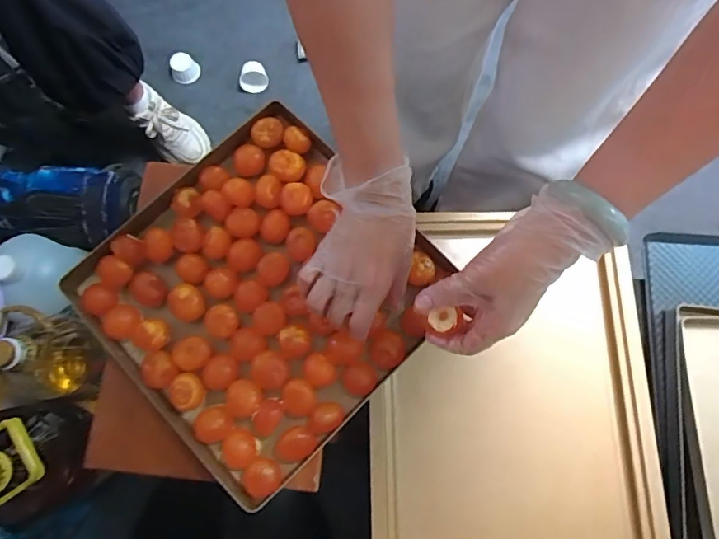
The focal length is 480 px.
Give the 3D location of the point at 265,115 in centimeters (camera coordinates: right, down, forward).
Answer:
(-9.6, -15.8, 48.7)

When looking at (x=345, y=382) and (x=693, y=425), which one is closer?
(x=345, y=382)

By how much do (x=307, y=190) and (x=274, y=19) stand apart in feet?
3.414

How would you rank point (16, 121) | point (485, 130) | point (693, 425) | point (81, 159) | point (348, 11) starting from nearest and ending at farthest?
point (348, 11) < point (693, 425) < point (485, 130) < point (16, 121) < point (81, 159)

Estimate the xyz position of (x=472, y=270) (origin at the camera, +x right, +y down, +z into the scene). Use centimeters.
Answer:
(8.1, 0.1, 34.4)

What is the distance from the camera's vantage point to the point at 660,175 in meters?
0.289

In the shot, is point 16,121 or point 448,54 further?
point 16,121

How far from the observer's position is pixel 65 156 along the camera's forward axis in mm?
1228

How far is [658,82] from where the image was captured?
297 mm

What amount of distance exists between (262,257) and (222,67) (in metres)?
0.969

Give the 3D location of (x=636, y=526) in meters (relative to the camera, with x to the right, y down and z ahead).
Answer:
(0.325, 0.302, 0.559)

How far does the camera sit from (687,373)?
1.892ft

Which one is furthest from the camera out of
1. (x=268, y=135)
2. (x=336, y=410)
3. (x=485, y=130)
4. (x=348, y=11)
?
(x=485, y=130)

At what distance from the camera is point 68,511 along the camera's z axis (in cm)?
92.0

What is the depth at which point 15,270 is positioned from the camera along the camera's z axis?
0.889 m

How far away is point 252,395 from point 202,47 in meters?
1.142

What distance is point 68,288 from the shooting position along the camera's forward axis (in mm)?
456

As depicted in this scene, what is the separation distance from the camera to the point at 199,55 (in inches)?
49.32

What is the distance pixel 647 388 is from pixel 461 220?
30.9 centimetres

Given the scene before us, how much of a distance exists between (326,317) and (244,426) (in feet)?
0.441

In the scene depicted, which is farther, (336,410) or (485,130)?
(485,130)

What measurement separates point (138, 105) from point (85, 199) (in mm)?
248

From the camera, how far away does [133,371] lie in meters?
0.443
